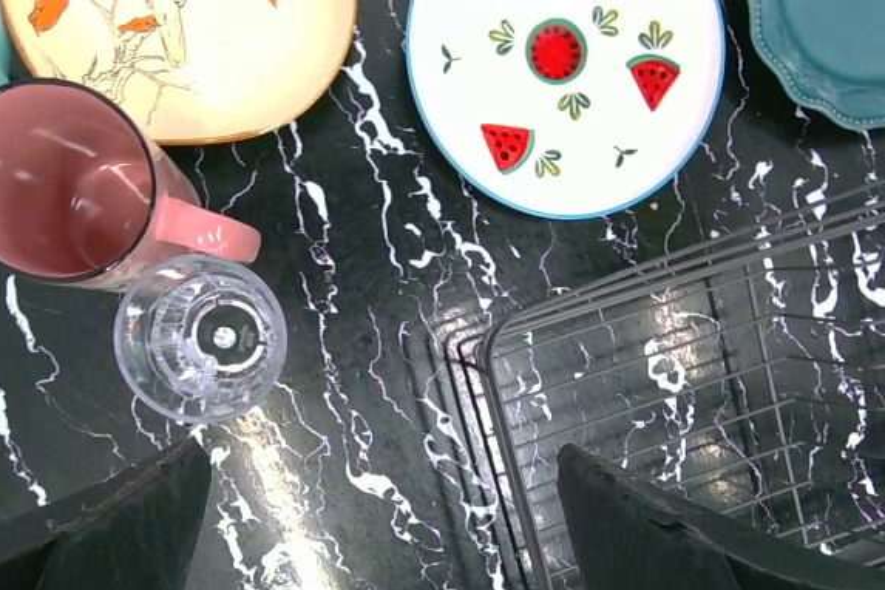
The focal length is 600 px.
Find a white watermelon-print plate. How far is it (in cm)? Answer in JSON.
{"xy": [567, 107], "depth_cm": 38.6}
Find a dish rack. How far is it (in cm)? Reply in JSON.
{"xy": [718, 366], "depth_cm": 42.3}
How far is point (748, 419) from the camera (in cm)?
43.0
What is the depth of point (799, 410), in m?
0.434
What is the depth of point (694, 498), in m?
0.431
